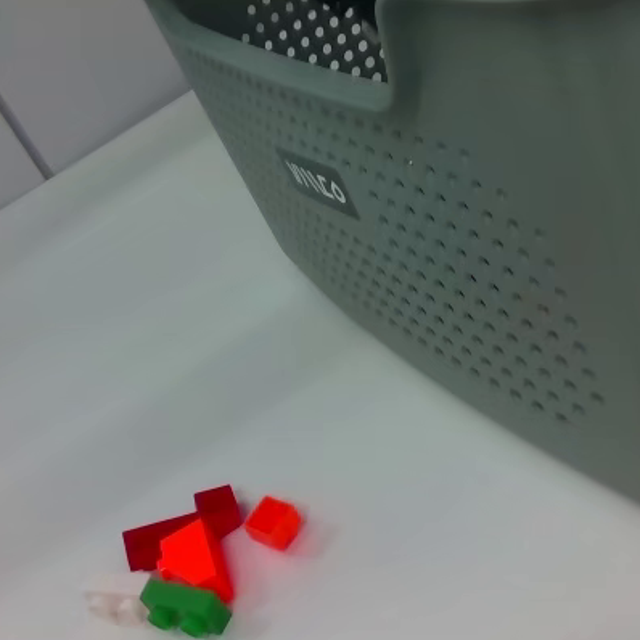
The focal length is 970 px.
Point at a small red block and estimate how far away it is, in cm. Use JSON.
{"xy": [274, 523], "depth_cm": 36.9}
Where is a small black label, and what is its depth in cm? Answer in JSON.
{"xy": [315, 179], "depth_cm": 35.8}
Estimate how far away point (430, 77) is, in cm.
23.7
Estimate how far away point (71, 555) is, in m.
0.42
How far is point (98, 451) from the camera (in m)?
0.47
